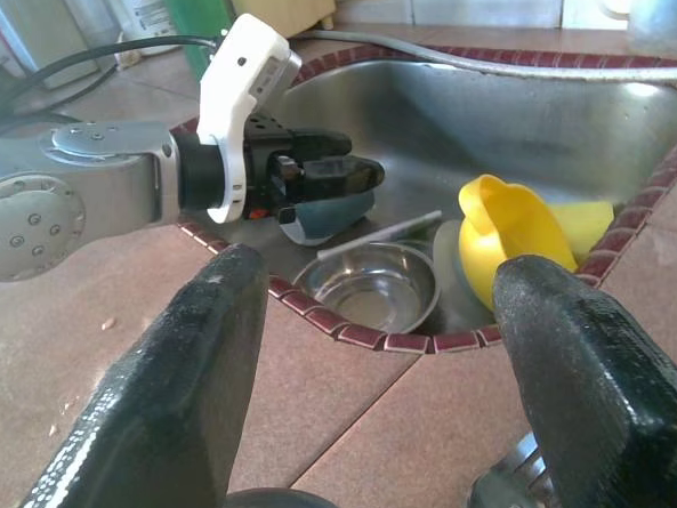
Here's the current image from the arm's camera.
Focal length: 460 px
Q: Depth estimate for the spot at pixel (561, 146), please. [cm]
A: 42.2
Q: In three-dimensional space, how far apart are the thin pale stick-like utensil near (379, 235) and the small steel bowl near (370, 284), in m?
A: 0.083
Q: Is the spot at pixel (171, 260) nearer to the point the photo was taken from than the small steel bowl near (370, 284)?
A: Yes
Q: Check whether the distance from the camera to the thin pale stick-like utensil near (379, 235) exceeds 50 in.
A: No
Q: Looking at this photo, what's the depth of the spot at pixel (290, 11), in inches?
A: 22.5
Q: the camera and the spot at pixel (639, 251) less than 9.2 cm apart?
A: No
